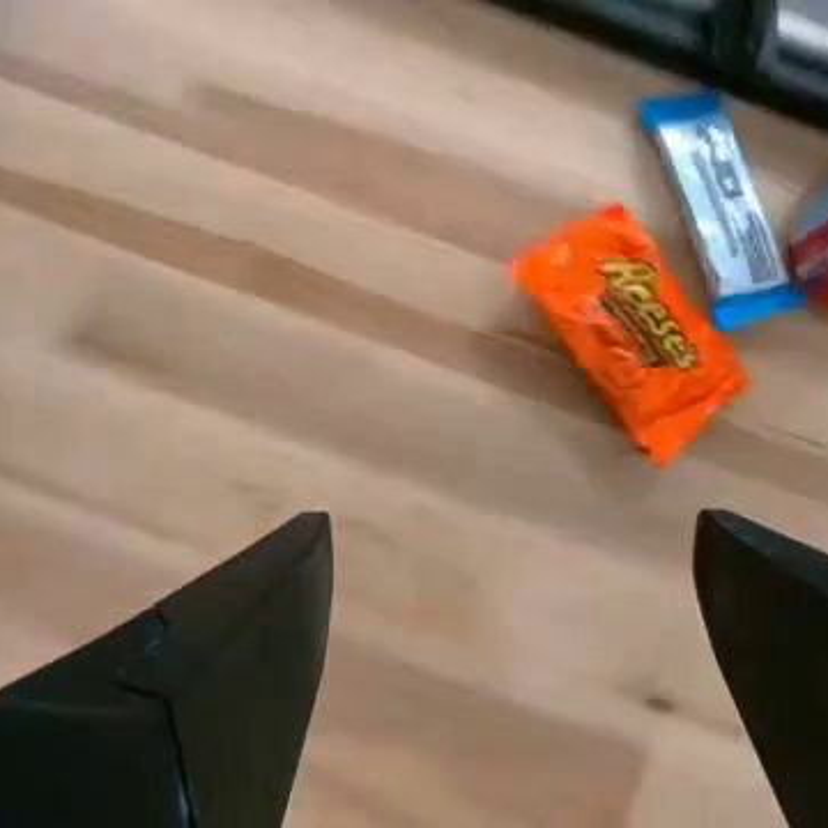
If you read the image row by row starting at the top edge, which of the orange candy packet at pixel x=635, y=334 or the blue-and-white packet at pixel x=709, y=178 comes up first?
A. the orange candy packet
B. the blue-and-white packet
B

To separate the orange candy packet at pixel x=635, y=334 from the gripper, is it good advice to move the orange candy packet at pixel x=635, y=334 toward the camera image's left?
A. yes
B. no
B

